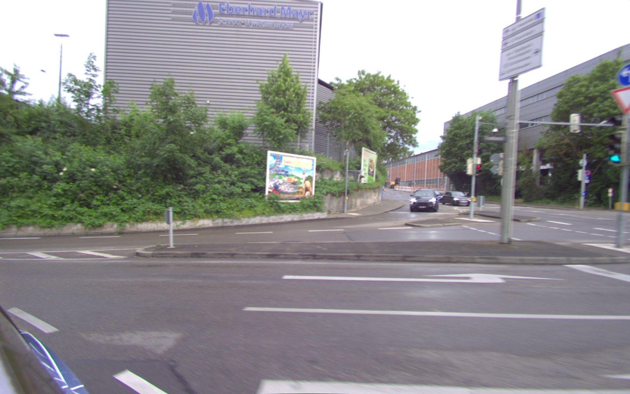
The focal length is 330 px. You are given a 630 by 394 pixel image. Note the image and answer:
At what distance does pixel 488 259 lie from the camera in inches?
278

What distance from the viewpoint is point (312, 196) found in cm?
2096

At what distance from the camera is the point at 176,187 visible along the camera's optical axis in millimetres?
17372

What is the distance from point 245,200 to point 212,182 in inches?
82.8

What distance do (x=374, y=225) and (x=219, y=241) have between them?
314 inches

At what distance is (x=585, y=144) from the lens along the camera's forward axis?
34317 millimetres

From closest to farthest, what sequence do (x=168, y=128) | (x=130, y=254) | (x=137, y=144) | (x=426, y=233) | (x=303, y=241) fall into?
(x=130, y=254) → (x=303, y=241) → (x=426, y=233) → (x=168, y=128) → (x=137, y=144)

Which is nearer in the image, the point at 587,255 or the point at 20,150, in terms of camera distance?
the point at 587,255

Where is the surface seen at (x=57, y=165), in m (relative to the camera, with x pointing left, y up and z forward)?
(11.88, 1.37, 15.38)

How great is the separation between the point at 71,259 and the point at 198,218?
7.58 m

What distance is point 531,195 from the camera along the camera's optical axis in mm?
43568

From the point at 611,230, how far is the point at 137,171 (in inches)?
858

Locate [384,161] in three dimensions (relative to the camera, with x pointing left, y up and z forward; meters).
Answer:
(-9.12, 4.12, 40.23)

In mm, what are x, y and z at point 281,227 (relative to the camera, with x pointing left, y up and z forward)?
(1516, -1602, 17143)

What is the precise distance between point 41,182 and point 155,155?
4.86 metres

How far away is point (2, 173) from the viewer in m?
14.8

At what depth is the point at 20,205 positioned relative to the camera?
13.8m

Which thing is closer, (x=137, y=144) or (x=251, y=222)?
(x=251, y=222)

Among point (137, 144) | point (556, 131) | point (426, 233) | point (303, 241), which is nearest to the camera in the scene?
point (303, 241)

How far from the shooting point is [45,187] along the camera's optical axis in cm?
1500

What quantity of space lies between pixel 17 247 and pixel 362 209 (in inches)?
827

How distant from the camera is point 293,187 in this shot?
1983cm
